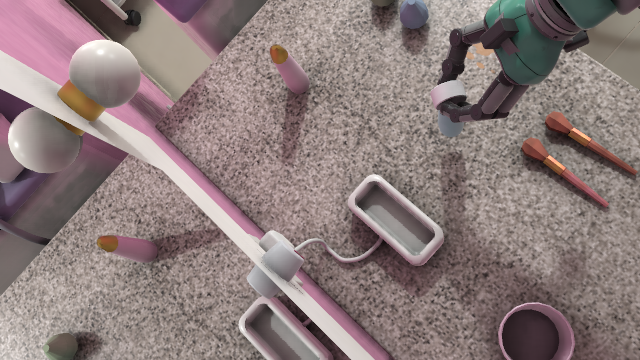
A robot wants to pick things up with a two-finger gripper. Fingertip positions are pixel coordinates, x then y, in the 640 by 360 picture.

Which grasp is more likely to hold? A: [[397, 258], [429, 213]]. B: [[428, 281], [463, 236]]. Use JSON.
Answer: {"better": "A", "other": "slips"}

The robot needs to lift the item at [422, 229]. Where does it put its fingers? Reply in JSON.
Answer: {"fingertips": [[374, 242], [419, 201]]}

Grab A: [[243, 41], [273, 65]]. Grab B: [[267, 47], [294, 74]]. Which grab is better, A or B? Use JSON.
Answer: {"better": "B", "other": "finger_hits_object"}

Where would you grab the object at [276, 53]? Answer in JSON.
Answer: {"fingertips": [[265, 77], [302, 44]]}

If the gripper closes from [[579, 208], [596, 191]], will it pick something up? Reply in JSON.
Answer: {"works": false, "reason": "slips"}

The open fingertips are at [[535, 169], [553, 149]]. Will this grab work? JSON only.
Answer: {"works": true}

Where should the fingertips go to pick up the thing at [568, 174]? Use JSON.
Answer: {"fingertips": [[555, 184], [575, 164]]}

